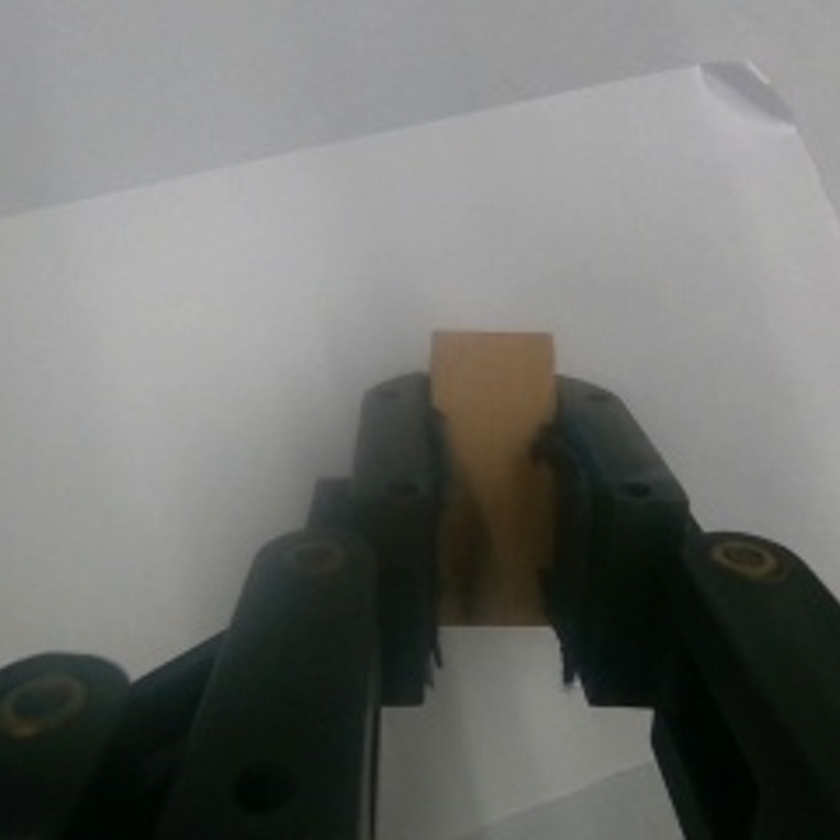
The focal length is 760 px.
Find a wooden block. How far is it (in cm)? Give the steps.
Position in the image: (491, 376)
Endpoints: (493, 334), (493, 624)
Apparent span = 624 - 334 = 290 px
Actual span: about 3.5 cm
Depth = focal length * actual span / apparent span = 760 * 3.5 / 290 = 9.2 cm
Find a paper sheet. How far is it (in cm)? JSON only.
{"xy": [138, 337], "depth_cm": 11.2}
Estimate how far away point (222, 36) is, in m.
0.118
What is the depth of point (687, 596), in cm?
7.0
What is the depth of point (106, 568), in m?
0.108
